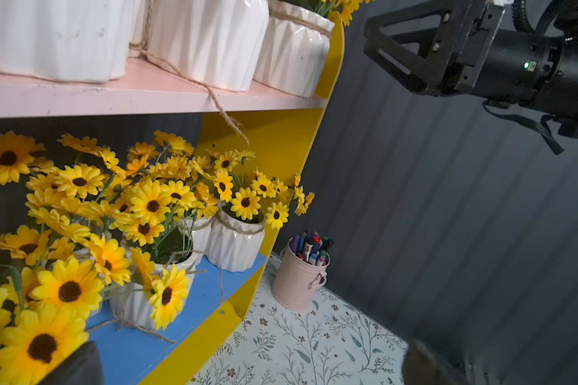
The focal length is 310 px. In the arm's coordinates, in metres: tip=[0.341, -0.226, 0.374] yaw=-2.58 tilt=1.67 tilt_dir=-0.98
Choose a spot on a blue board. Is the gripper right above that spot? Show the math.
Blue board: at (133, 352)
Spot straight below the gripper: below the image
Offset right in the image ≈ -0.065 m
Offset up in the image ≈ 0.167 m
Image right, in the arm's axes = (cos(yaw), sin(yaw)) = (cos(-2.58), sin(-2.58)) = (-0.846, -0.533)
Image up, in the arm's axes = (-sin(yaw), cos(yaw)) = (0.533, -0.846)
Move = offset right × image right + offset up × image up = -0.065 × (-0.846, -0.533) + 0.167 × (0.533, -0.846) = (0.144, -0.107) m
Goal = tip + move = (0.341, -0.226) + (0.144, -0.107) = (0.485, -0.333) m
Distance to move = √(0.144² + (-0.107)²) = 0.179 m
Lined up (within 0.02 m)? 0.179 ≥ 0.02, so no
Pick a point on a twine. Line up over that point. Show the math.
Twine: at (298, 20)
Spot straight below the gripper: below the image
Offset right in the image ≈ 0.012 m
Offset up in the image ≈ 0.264 m
Image right, in the arm's axes = (cos(yaw), sin(yaw)) = (cos(-2.58), sin(-2.58)) = (-0.846, -0.533)
Image up, in the arm's axes = (-sin(yaw), cos(yaw)) = (0.533, -0.846)
Move = offset right × image right + offset up × image up = 0.012 × (-0.846, -0.533) + 0.264 × (0.533, -0.846) = (0.131, -0.230) m
Goal = tip + move = (0.341, -0.226) + (0.131, -0.230) = (0.472, -0.456) m
Distance to move = √(0.131² + (-0.230)²) = 0.265 m
Lined up before the move (within 0.02 m)? 0.265 ≥ 0.02, so no
